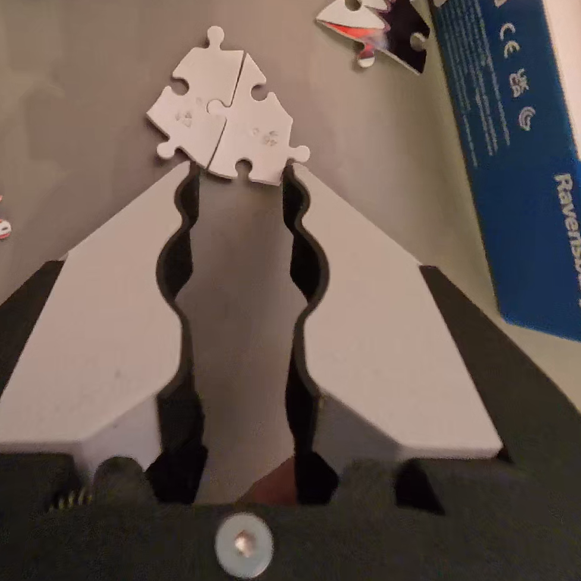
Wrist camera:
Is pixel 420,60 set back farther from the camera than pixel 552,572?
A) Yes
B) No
A)
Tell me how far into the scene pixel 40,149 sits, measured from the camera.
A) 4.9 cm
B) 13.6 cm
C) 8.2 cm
B)
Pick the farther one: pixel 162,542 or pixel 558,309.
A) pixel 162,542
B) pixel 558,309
B)
